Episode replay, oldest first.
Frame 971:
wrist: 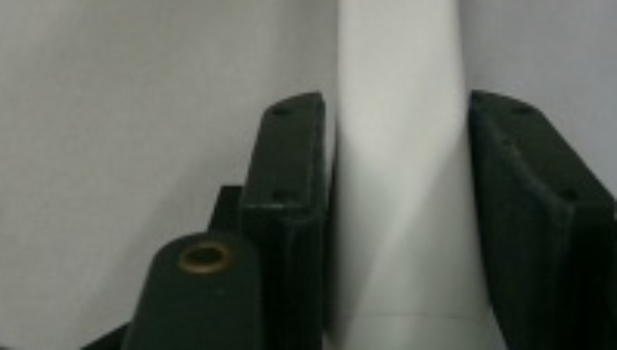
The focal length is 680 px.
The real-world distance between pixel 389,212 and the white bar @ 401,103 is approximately 1.7 centimeters.
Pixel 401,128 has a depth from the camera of 8.5 centimeters.
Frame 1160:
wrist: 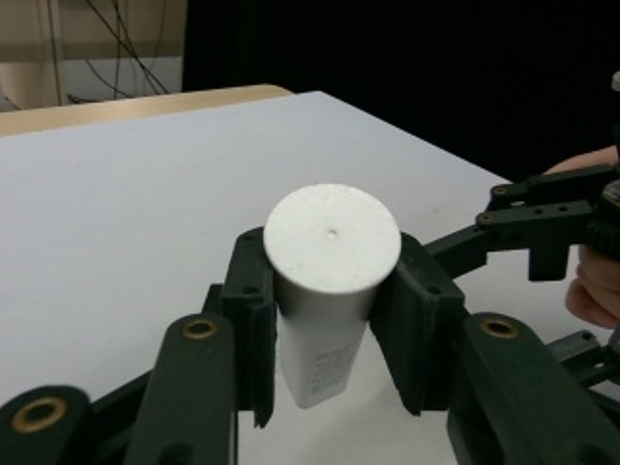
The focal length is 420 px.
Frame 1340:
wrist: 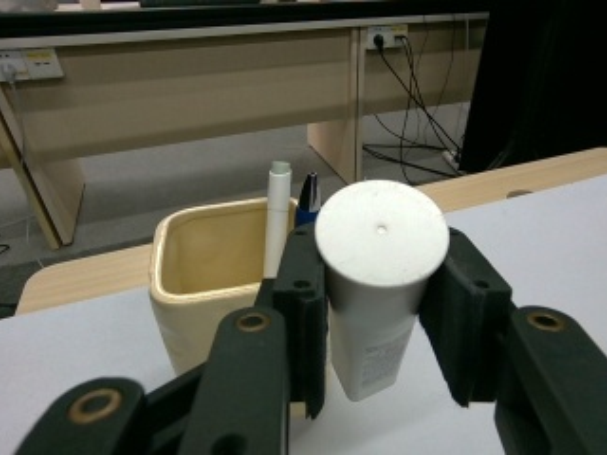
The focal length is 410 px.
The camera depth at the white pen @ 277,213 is 23.0 centimeters.
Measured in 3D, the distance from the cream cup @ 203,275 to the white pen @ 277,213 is 7.2 centimeters.
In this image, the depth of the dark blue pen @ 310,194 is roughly 18.0 centimeters.
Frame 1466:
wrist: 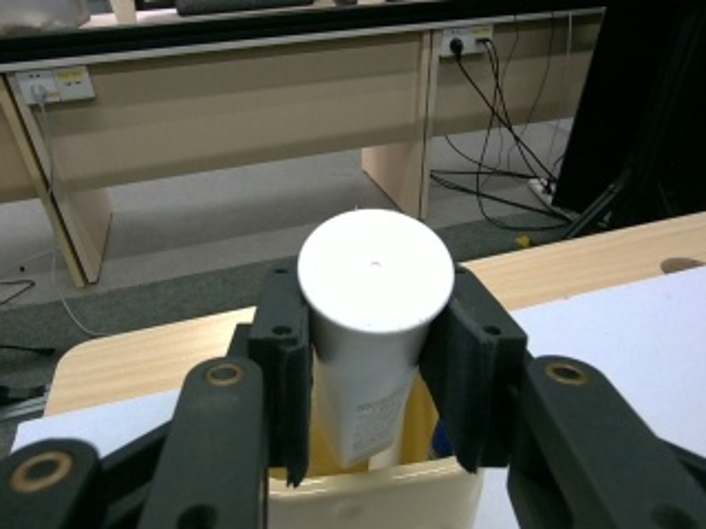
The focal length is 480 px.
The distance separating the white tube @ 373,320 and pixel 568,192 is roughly 159.1 centimeters.
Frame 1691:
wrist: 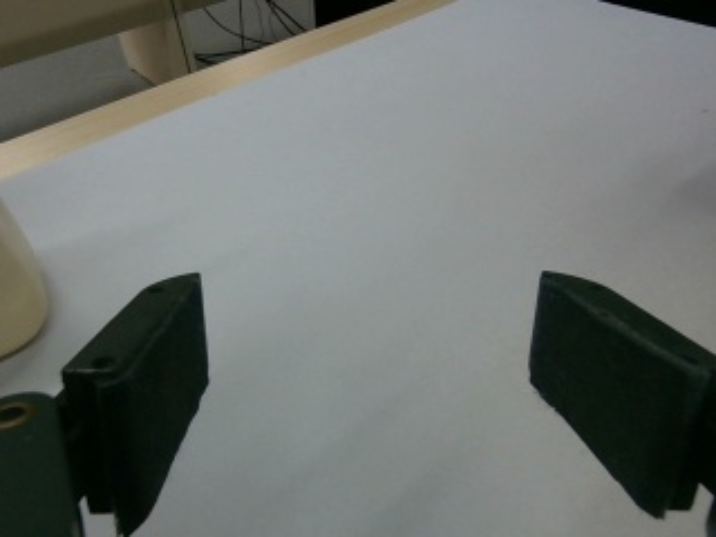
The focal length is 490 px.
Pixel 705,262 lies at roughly 26.6 centimeters from the camera.
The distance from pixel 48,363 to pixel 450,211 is 23.0 centimeters.
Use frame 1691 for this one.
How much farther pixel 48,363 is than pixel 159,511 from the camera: 4.4 centimeters.
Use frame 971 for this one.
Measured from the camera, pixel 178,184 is 12.4 centimeters away.
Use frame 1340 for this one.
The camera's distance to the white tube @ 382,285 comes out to 8.3 centimeters.
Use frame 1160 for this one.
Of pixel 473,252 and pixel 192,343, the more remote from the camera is pixel 473,252.
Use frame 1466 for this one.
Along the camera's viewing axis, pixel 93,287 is 157.3 centimeters out.
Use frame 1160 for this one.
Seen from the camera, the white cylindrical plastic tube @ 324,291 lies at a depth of 8.4 centimeters.
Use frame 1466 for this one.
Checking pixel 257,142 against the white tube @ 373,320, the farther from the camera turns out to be pixel 257,142.
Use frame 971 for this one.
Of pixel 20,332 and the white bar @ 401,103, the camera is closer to the white bar @ 401,103.
